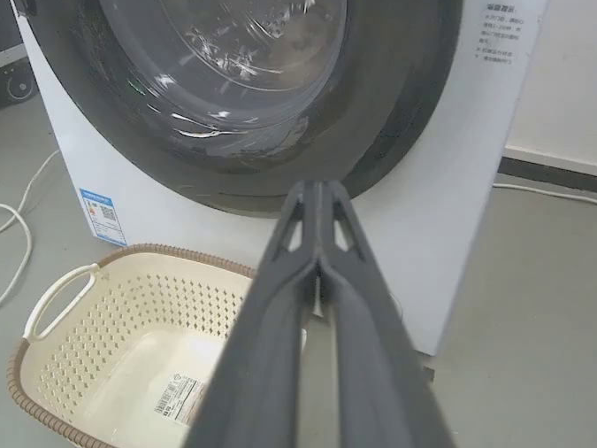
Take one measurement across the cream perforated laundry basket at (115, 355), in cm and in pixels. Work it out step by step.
True size ≈ 25.0 cm
Endpoints: (78, 446), (162, 246)
Size in the image = √((162 − 78)² + (446 − 246)²) = 217 px
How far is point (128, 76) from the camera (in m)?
0.525
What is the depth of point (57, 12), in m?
0.494
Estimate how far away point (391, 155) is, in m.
0.388
